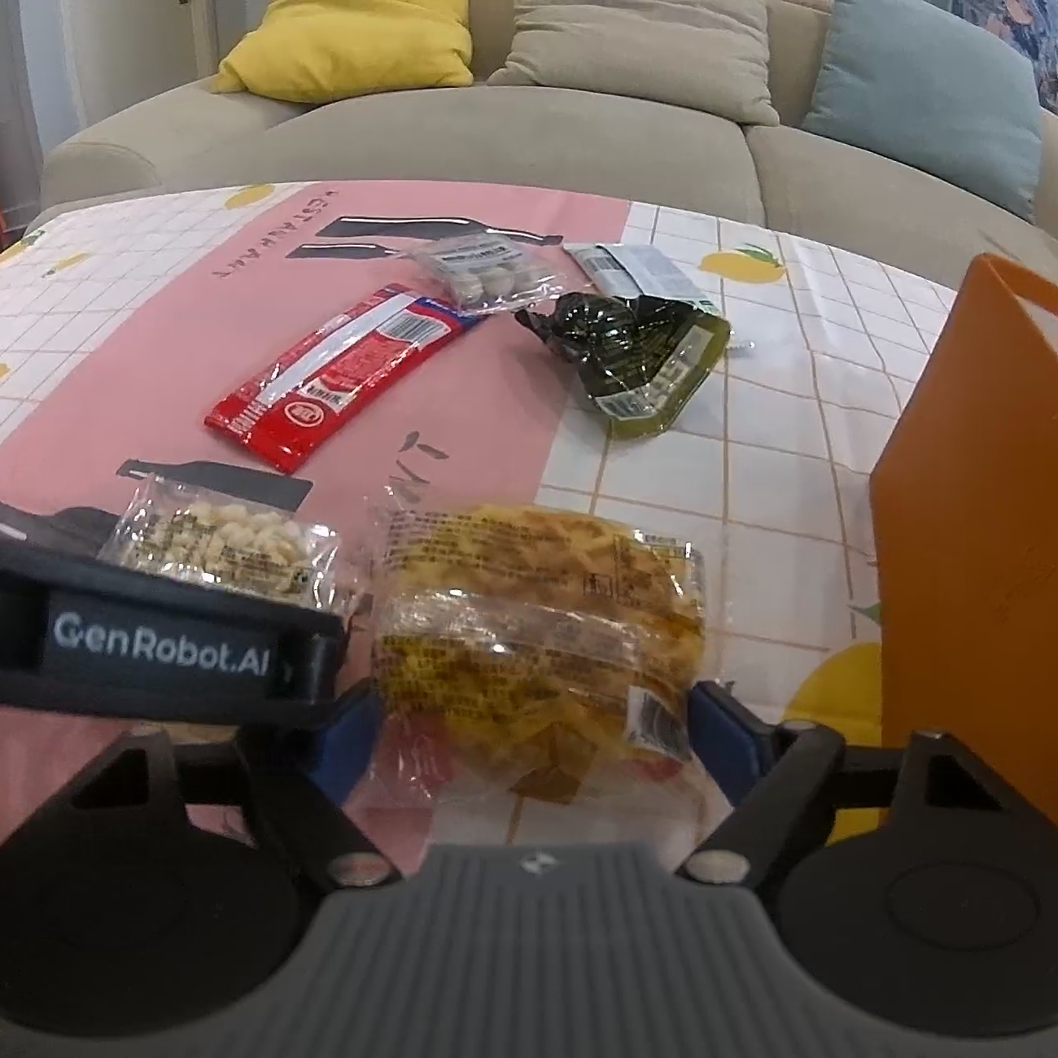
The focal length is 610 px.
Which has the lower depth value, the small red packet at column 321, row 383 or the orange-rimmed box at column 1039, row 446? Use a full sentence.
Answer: For the small red packet at column 321, row 383 versus the orange-rimmed box at column 1039, row 446, closer to the camera is the orange-rimmed box.
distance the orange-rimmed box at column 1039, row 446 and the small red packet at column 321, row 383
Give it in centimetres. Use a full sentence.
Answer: Taking depth into account, the orange-rimmed box at column 1039, row 446 and the small red packet at column 321, row 383 are 26.0 cm apart.
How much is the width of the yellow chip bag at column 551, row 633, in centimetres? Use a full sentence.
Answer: The yellow chip bag at column 551, row 633 has a width of 7.0 cm.
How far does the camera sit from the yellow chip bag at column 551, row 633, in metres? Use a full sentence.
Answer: From the lens, the yellow chip bag at column 551, row 633 is about 0.125 m away.
